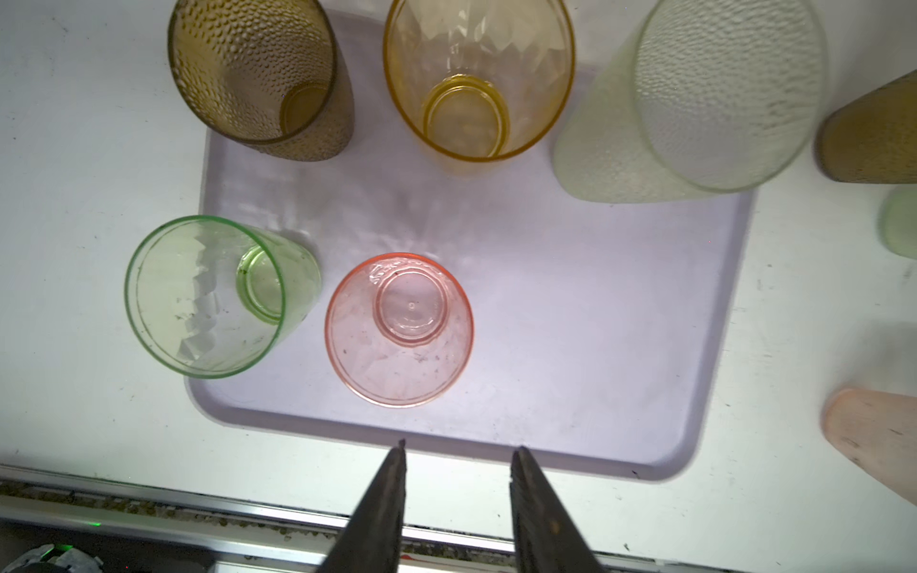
Pointing the fingers straight at the wide brown dimpled tumbler at (256, 60) calls for a shift of 11.2 cm to the left and 11.0 cm up.
Only counting the approach direction, the tray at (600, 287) is forward of the fingertip plane by 15.1 cm.
The distance between the lens and the wide brown dimpled tumbler at (256, 60) is 18.3 cm.
The tray is positioned to the gripper's right.
Horizontally, the smooth green tumbler at (221, 283) is offset from the gripper to the left.
The gripper's remaining advance to be level with the smooth green tumbler at (221, 283) is 12.8 cm.
